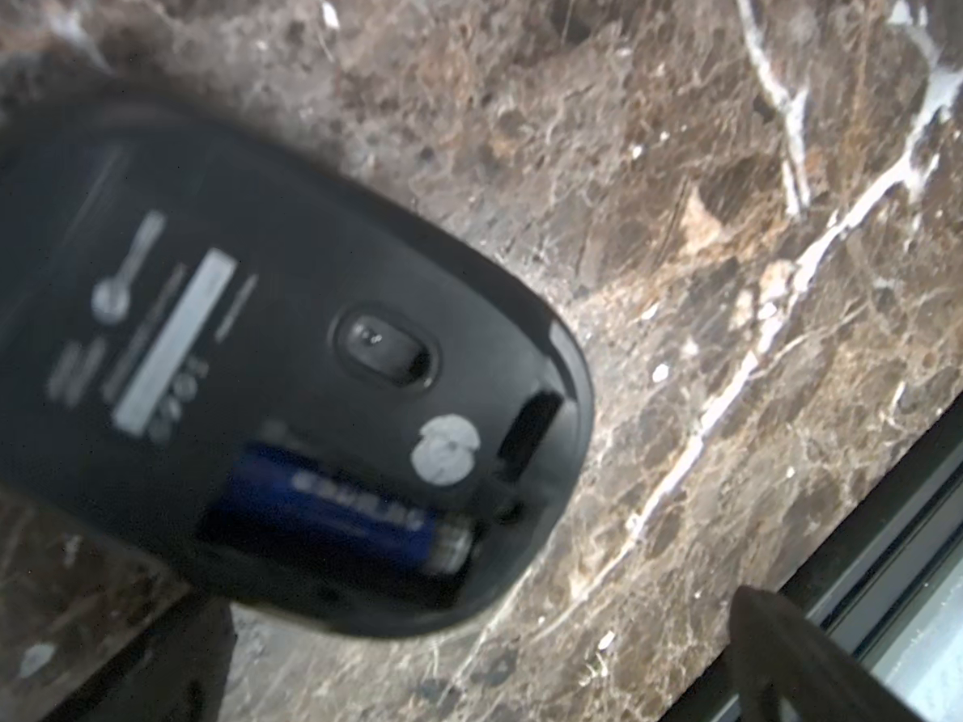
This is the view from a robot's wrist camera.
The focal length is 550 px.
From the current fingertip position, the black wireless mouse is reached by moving 0.034 m to the left, 0.052 m up and 0.003 m back.
